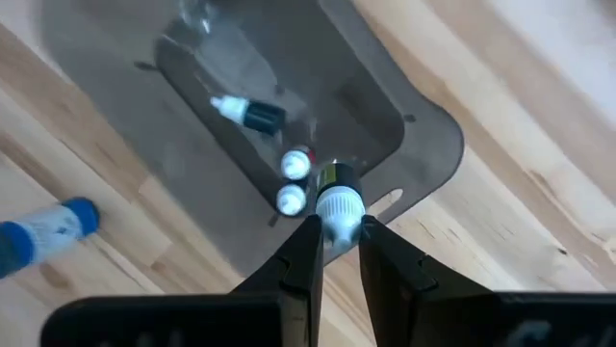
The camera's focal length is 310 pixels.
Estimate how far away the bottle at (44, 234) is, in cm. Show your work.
Real span ≈ 3.2 cm
Opposite edges: (36, 211), (52, 253)
Span in the image = √((52 - 36)² + (253 - 211)²) = 45 px
Depth = focal length × real span / span in the image = 310 × 3.2 / 45 = 22.0 cm
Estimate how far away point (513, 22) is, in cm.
20.2
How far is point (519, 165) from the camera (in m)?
0.222
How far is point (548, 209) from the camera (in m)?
0.227
